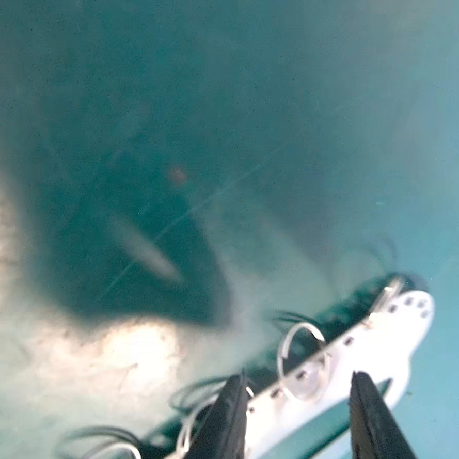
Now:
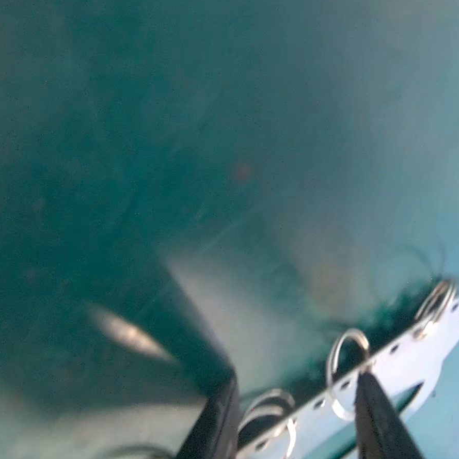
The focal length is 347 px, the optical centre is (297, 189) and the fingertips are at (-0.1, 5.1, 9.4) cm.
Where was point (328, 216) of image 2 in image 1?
[268, 214]
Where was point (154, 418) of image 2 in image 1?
[117, 402]
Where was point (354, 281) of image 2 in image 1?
[302, 274]
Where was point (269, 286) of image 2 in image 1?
[216, 278]
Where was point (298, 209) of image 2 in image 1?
[237, 207]
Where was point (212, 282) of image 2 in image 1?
[163, 272]
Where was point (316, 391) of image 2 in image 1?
[271, 380]
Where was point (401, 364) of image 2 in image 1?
[362, 358]
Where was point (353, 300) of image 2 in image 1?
[304, 294]
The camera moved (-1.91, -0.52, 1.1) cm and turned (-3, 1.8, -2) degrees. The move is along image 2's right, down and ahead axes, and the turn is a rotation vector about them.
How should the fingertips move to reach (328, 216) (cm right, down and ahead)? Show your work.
Match in image 1: (268, 214)
Lens distortion: small
Without the rotation = (268, 214) rotated by (3, -1.8, 2) degrees = (257, 195)
Parallax in x = 257 - 328 = -71 px
Pixels from centre = 257 - 297 = -40 px
Depth = (focal length * move right - pixels from centre * move ahead) / parallax = (347 * (-1.91) - (-40) * 1.1) / (-71) = (-662.77 - (-44)) / (-71) = -618.77 / (-71) = 8.7 cm
Right of the camera = (x - centre x) * depth / focal length = (328 - 297) * 8.7 / 347 = 0.8 cm
Down from the camera = (y - centre y) * depth / focal length = (216 - 189) * 8.7 / 347 = 0.7 cm
Offset = (right, down, depth) - fingertips = (0.8, 0.7, 8.7) - (-0.1, 5.1, 9.4) = (0.9, -4.4, -0.7) cm
Between the fingers? no
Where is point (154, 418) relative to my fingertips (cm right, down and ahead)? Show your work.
Match in image 1: (117, 402)
Lens distortion: small
Without the rotation = (117, 402) rotated by (3, -1.8, 2) degrees = (102, 375)
Parallax in x = 102 - 154 = -52 px
Pixels from centre = 102 - 297 = -195 px
Depth = (focal length * move right - pixels from centre * move ahead) / parallax = (347 * (-1.91) - (-195) * 1.1) / (-52) = (-662.77 - (-214.5)) / (-52) = -448.27 / (-52) = 8.6 cm
Right of the camera ~ -3.5 cm
Down from the camera ~ 5.3 cm
Offset = (right, down, depth) - fingertips = (-3.5, 5.3, 8.6) - (-0.1, 5.1, 9.4) = (-3.4, 0.2, -0.8) cm
Between the fingers? maybe
